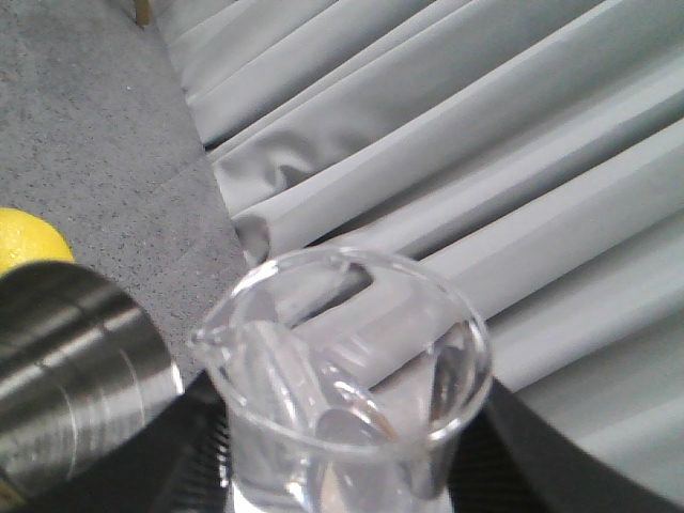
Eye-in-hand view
[request] Work out whether pixel [175, 485] or pixel [130, 333] is the more distant one.
[reply] Pixel [130, 333].
[request] Tell me the distance between the camera and pixel [320, 179].
[reply] That's 66.7 cm.
[request] Tell me the distance from the viewpoint to pixel [357, 221].
[reply] Around 68.3 cm.
[request] Quick one: depth of pixel [480, 421]?
[reply] Estimated at 8.8 cm.
